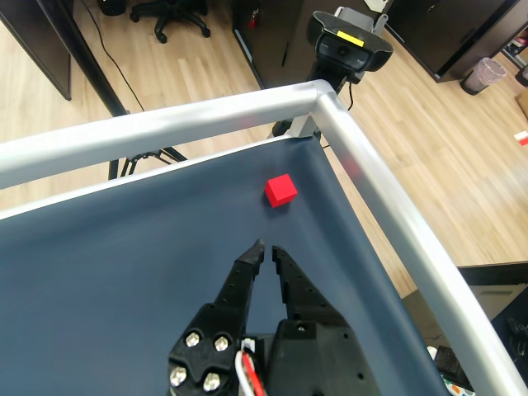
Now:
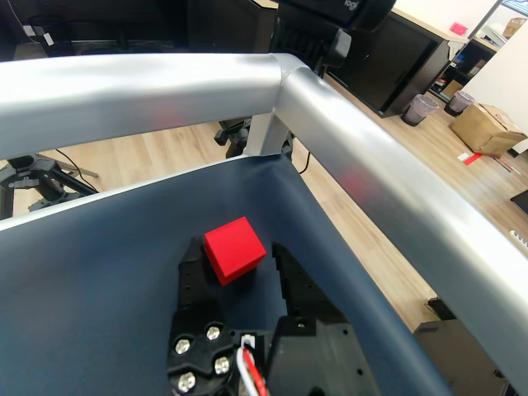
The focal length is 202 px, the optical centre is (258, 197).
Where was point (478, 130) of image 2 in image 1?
out of view
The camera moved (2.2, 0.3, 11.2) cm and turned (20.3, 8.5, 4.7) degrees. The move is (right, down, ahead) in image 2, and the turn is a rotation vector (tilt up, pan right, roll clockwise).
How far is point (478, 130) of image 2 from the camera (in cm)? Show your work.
Same point in image 1: out of view, so can't triangulate
Depth ≈ 227.0 cm
